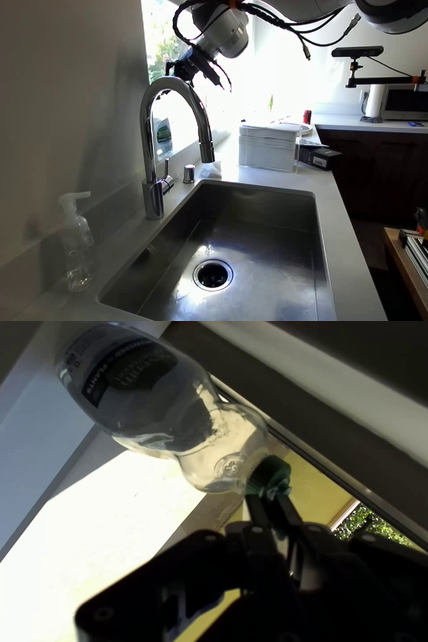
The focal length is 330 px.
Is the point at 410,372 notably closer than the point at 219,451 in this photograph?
Yes

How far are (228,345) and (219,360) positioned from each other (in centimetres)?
1.5

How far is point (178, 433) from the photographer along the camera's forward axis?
0.687ft

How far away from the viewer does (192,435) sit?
20.5cm

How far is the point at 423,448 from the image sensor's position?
0.205 m

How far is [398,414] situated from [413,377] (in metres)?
0.031

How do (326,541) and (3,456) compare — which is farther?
(3,456)

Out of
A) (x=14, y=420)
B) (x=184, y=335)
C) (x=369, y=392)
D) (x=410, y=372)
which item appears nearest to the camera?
(x=410, y=372)

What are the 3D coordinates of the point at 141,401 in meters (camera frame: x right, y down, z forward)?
(-0.050, -0.055, 0.224)

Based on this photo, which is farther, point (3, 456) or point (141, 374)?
point (3, 456)

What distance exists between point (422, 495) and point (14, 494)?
14.81 inches

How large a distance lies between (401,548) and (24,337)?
11.82 inches

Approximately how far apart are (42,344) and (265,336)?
0.590 ft

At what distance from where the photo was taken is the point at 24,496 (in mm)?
356

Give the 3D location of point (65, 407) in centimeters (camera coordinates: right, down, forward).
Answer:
(-14.6, -7.2, 31.8)

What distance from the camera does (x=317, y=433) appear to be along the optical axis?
271 millimetres

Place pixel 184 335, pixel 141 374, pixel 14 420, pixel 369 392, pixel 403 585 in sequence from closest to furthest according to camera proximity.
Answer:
pixel 403 585, pixel 369 392, pixel 141 374, pixel 14 420, pixel 184 335

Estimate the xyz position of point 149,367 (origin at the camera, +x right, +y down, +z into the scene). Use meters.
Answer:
(-0.046, -0.080, 0.230)

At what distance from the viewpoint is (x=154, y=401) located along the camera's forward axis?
0.220 m

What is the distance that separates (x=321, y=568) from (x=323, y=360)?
141 millimetres

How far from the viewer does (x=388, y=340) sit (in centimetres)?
16.9

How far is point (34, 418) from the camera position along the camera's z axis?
0.302 meters

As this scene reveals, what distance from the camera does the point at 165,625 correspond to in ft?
0.304
